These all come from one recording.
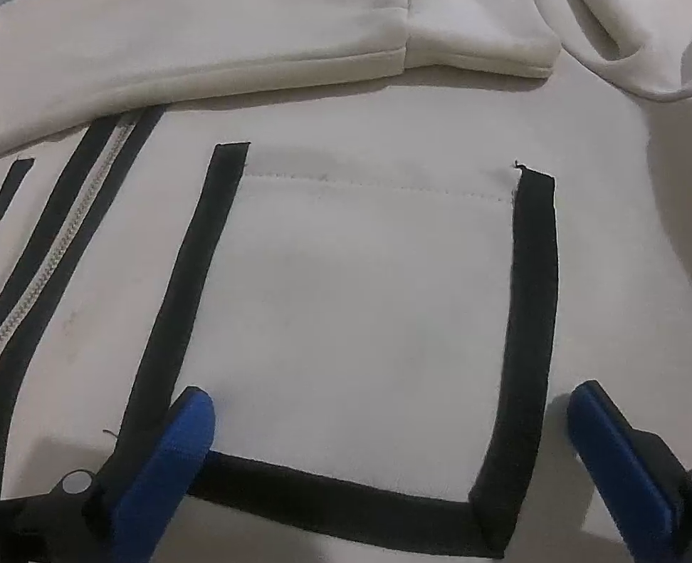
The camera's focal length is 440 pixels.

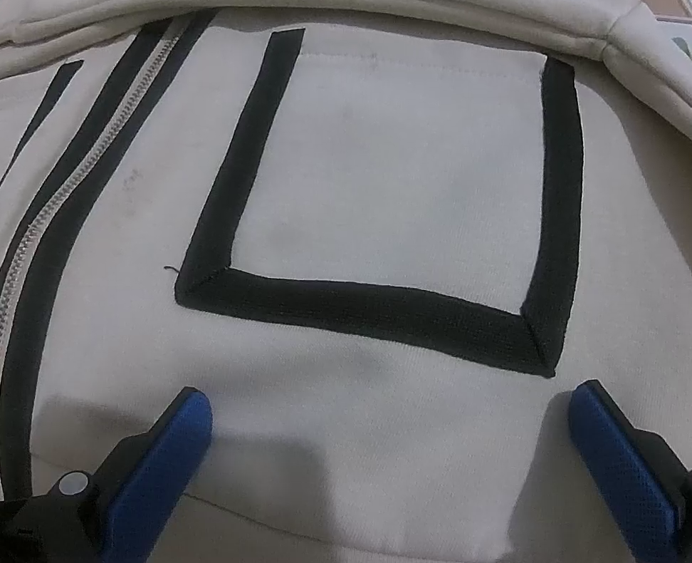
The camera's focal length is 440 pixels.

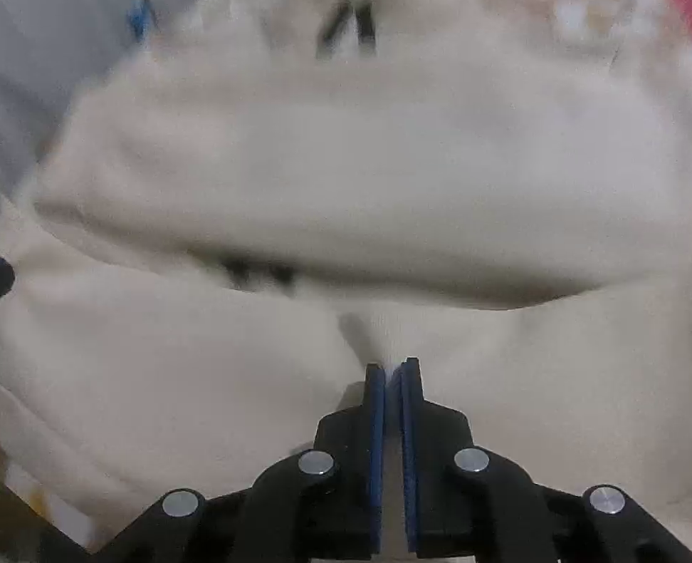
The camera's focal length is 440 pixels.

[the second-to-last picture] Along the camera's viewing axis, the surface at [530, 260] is 11.6 centimetres out.
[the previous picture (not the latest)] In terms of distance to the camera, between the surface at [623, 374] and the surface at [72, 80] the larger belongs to the surface at [72, 80].
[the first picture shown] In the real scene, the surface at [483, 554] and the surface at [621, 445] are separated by 4.4 centimetres, point to point.
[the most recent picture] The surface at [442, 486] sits 7.5 centimetres from the camera.
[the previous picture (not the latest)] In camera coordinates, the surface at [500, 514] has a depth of 9.3 centimetres.
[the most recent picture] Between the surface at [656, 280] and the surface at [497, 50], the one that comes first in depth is the surface at [656, 280].
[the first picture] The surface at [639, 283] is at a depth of 11.5 centimetres.
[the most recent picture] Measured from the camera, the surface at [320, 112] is 25.6 centimetres away.
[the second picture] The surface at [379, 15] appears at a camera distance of 15.9 centimetres.
